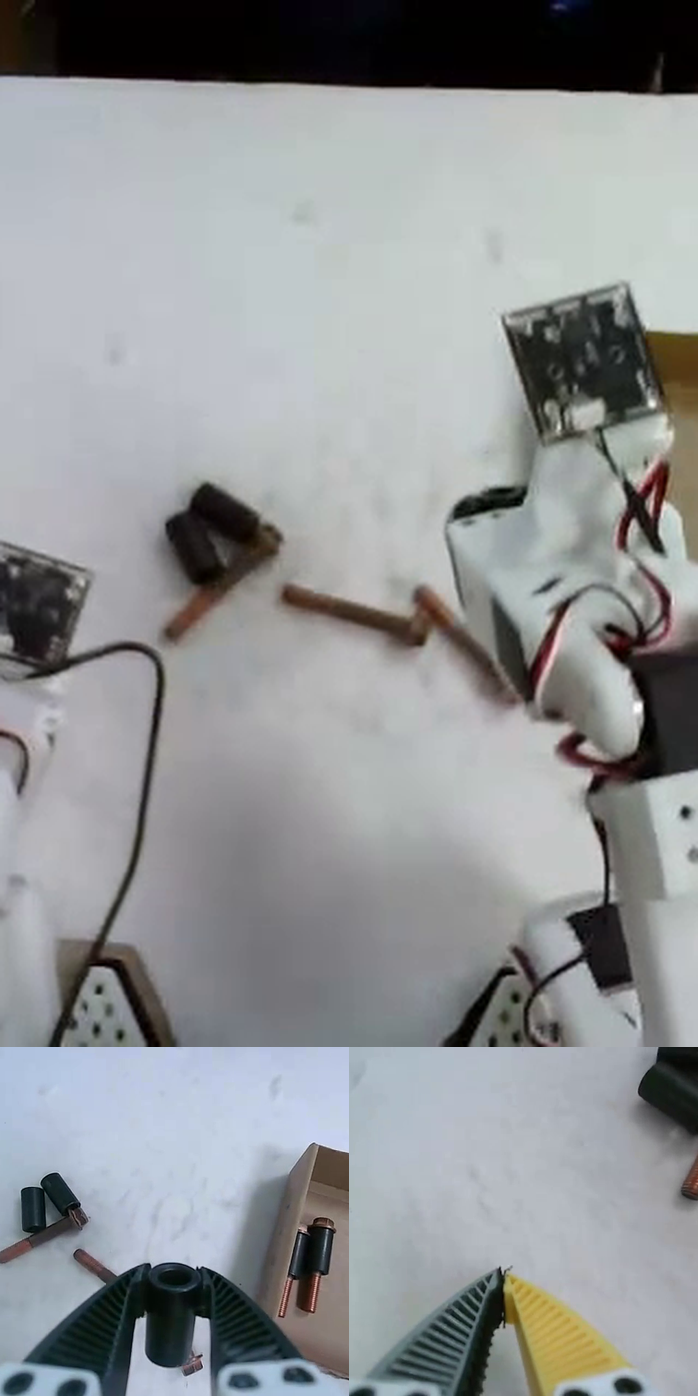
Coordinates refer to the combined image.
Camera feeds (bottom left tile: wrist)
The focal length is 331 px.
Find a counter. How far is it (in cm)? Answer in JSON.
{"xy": [162, 1121], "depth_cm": 30.3}
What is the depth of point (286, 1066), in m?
0.33
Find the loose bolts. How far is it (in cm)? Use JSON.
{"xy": [38, 1241], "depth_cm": 26.1}
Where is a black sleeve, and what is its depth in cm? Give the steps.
Pixel: (171, 1330)
Edges: (162, 1365), (178, 1263)
Span in the image = sqrt((178 - 162)^2 + (1365 - 1263)^2) = 103 px
Real span ≈ 4.1 cm
Depth = focal length * real span / span in the image = 331 * 4.1 / 103 = 13.2 cm
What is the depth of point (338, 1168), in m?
0.26
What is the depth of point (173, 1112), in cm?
30.6
